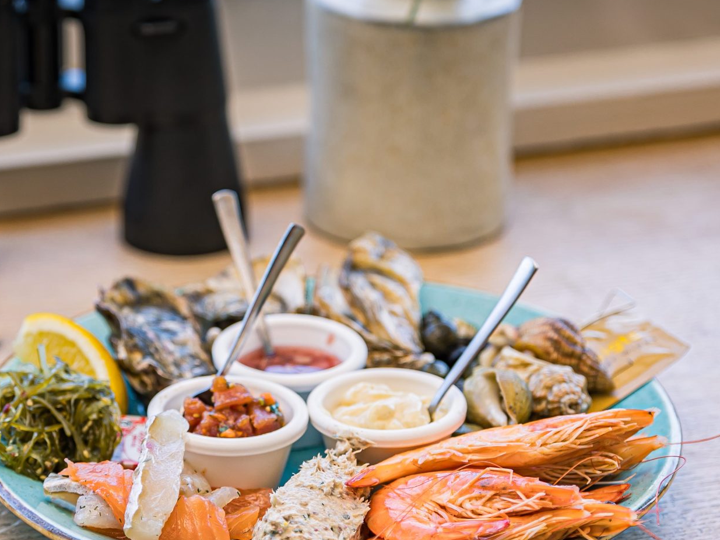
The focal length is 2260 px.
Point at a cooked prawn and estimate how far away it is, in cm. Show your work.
Pixel: (531, 447)
Edges: (352, 477), (665, 441)
Span in the image = √((665 - 352)² + (477 - 441)²) = 315 px
Actual span ≈ 12.8 cm
Distance from the camera = focal length × actual span / span in the image = 2260 × 12.8 / 315 = 91.8 cm
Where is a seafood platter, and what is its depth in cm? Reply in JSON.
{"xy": [328, 431], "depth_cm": 92.7}
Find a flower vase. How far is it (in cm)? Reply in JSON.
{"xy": [408, 89], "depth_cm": 116.1}
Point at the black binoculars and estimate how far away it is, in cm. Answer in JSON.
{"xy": [19, 65], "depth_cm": 115.1}
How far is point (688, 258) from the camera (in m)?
1.187
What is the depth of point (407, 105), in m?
1.163
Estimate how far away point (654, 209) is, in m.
1.257
